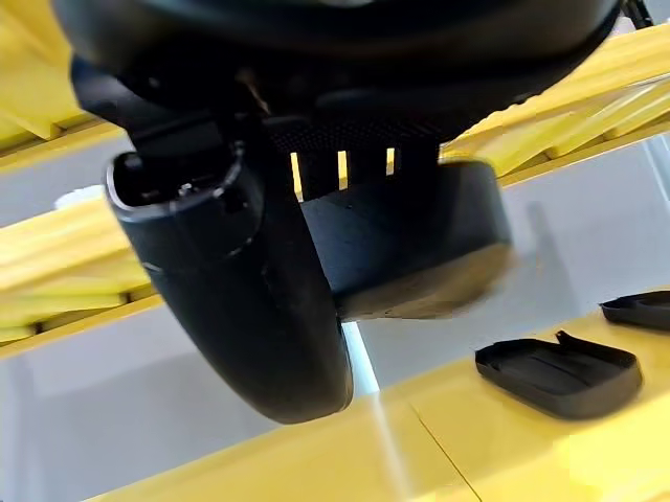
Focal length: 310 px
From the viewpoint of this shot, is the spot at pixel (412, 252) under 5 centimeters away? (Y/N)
N.
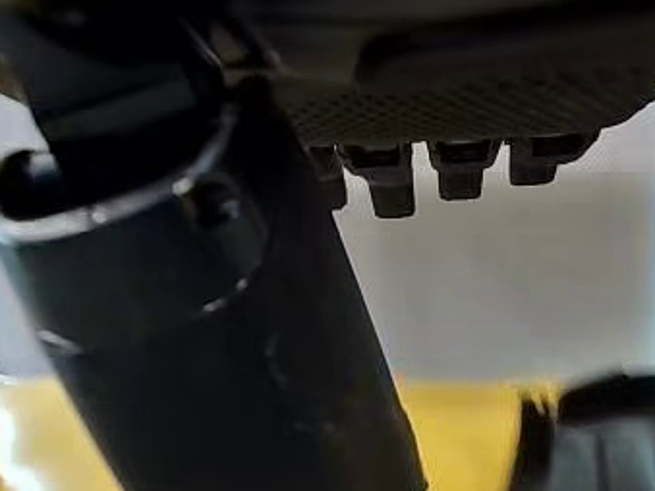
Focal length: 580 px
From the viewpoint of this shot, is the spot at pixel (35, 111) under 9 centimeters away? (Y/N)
Y.
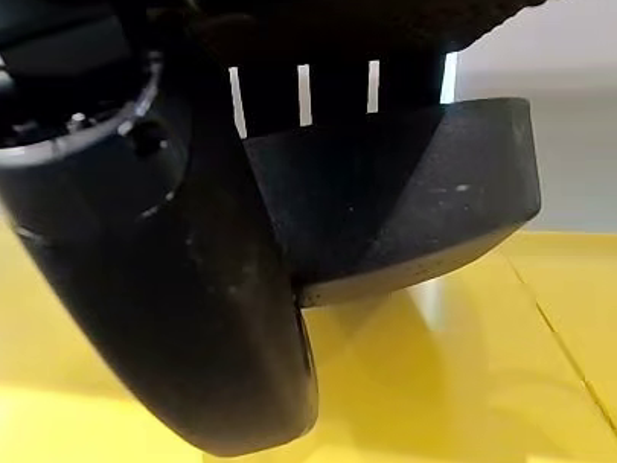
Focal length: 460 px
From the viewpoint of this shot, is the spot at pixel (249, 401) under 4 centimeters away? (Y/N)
N.
